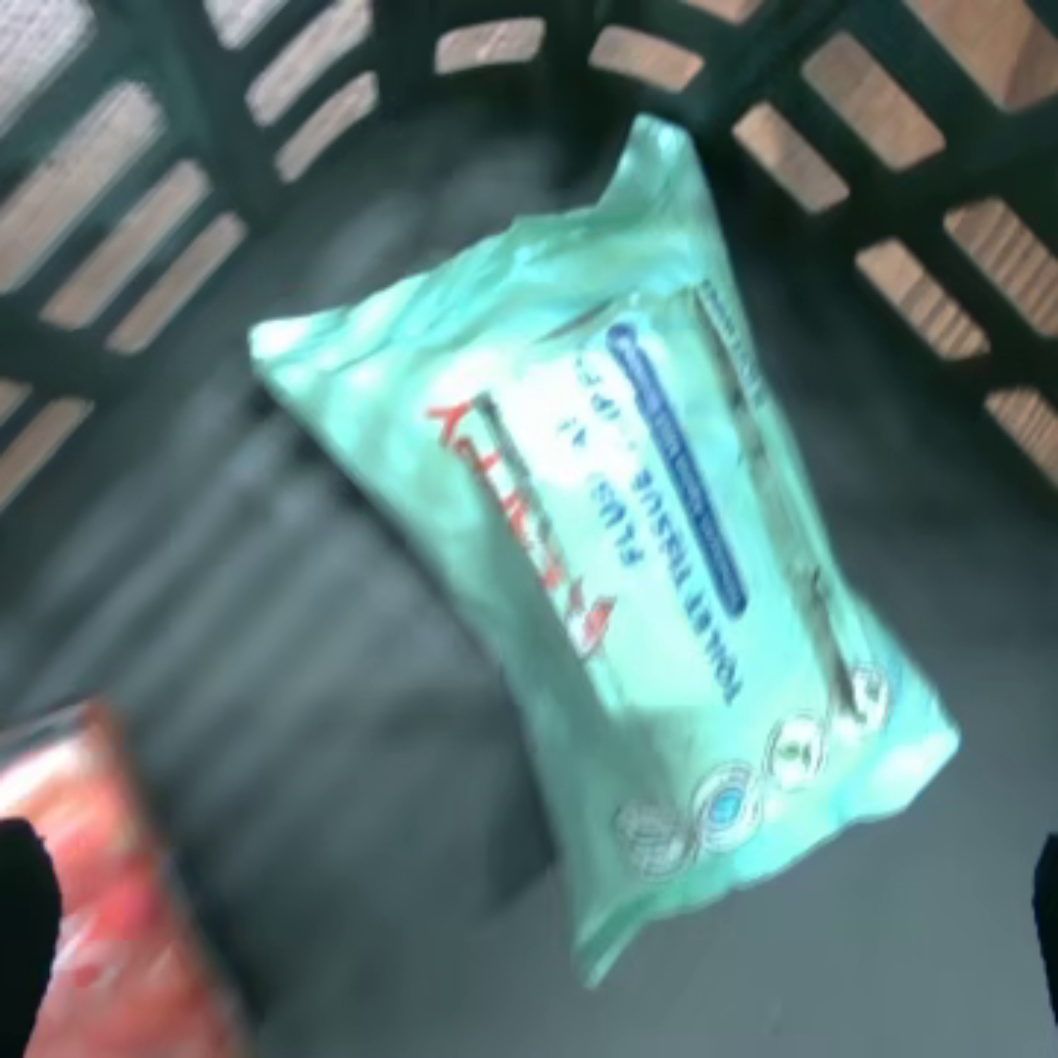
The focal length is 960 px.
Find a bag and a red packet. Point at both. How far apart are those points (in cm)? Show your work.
Bag: at (530, 395), depth ≈ 13.9 cm
Red packet: at (139, 1000), depth ≈ 14.8 cm
Difference across the image ≈ 11.2 cm
Depth difference = 14.8 - 13.9 = 0.9 cm
Straight-line distance = √(difference across the image² + depth difference²) = √(11.2² + 0.9²) = 11.2 cm
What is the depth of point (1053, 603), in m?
0.200
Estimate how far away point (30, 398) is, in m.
0.124
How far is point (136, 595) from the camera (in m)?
0.165
